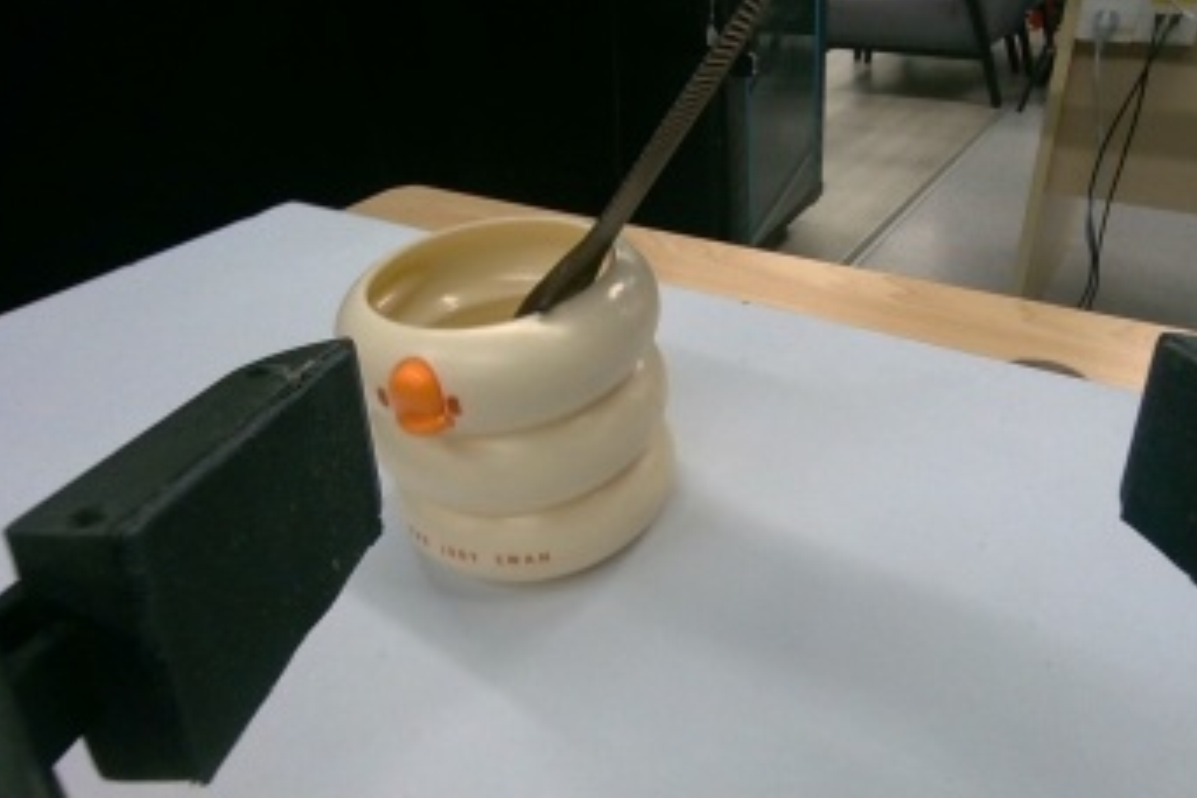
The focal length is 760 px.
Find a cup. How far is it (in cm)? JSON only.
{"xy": [516, 432], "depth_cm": 22.4}
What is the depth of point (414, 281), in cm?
26.4
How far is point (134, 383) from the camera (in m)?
0.385
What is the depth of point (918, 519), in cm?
27.7
